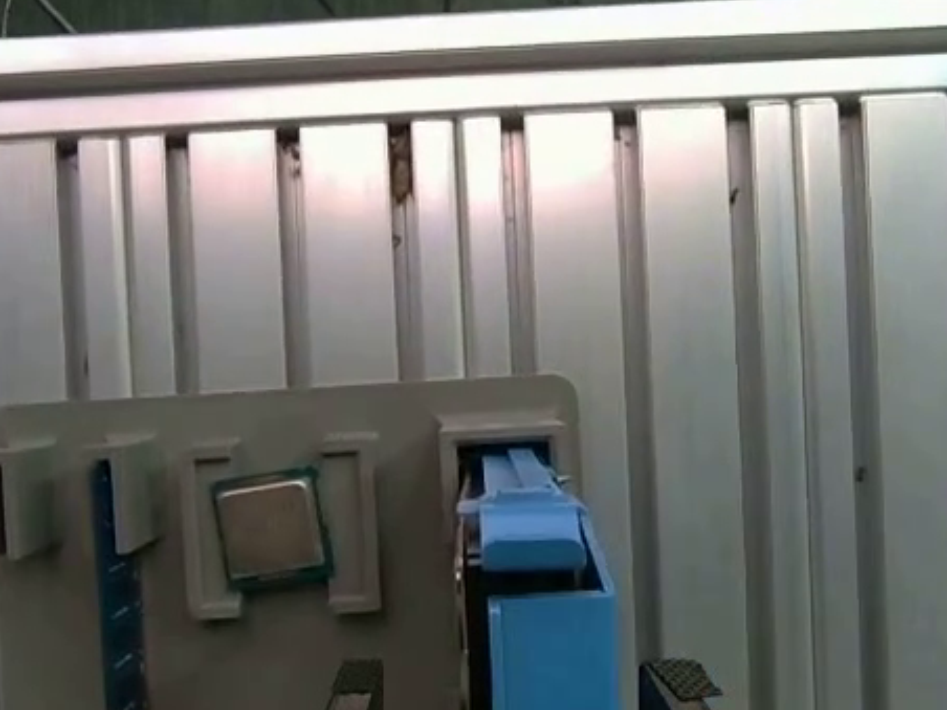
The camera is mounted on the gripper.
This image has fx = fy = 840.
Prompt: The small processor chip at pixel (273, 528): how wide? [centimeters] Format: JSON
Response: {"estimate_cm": 3.6}

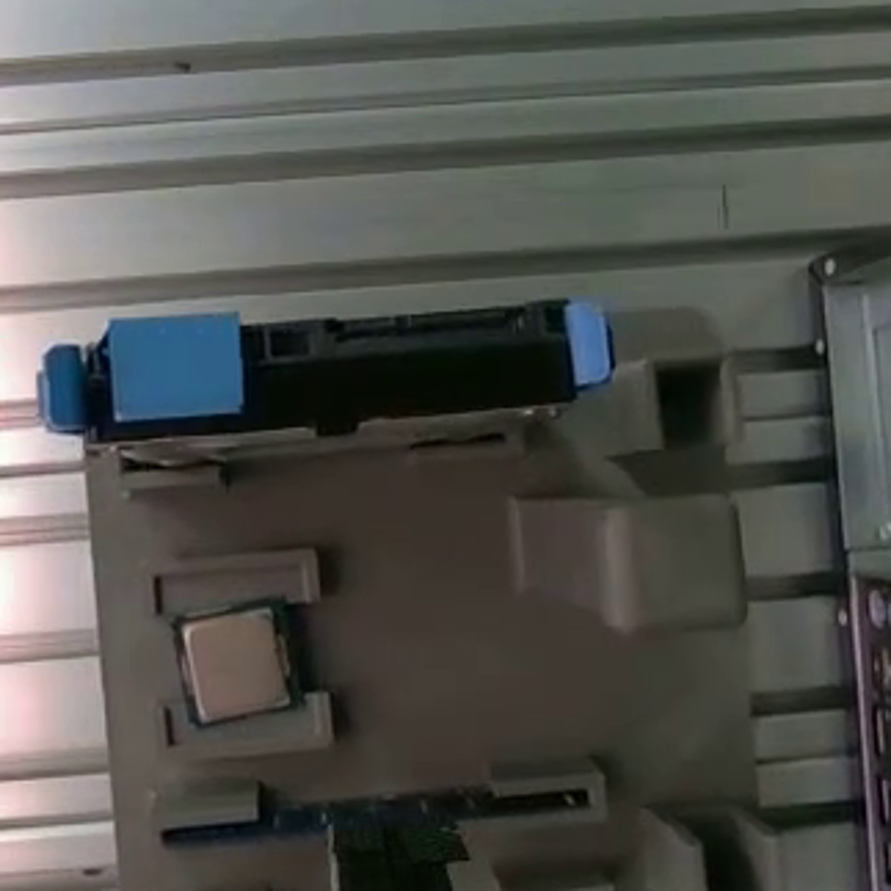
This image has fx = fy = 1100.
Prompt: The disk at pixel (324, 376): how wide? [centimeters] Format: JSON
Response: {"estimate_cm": 2.3}

